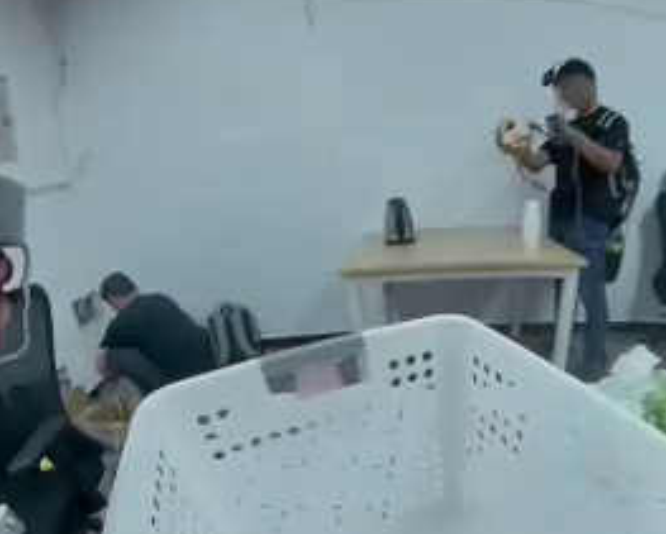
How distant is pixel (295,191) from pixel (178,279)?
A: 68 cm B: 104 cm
B
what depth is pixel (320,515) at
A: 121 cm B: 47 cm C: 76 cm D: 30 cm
D
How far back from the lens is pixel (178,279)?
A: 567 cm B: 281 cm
B
